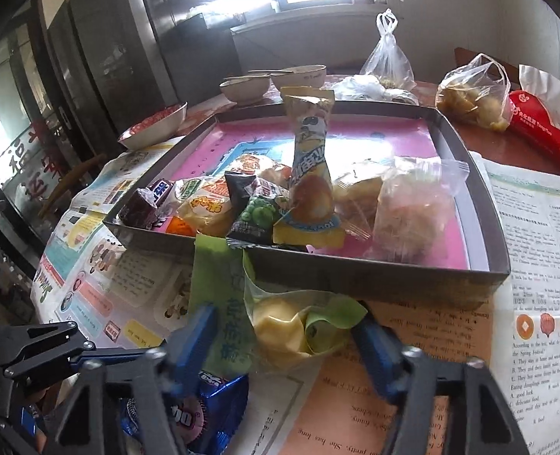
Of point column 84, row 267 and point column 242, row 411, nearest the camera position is point column 242, row 411.
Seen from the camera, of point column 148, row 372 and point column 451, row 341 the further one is point column 451, row 341.
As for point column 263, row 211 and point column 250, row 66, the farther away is point column 250, row 66.
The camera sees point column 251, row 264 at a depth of 117 millimetres.
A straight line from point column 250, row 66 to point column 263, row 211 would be 1388 millimetres long.
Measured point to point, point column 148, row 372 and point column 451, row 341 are 143 millimetres apart.
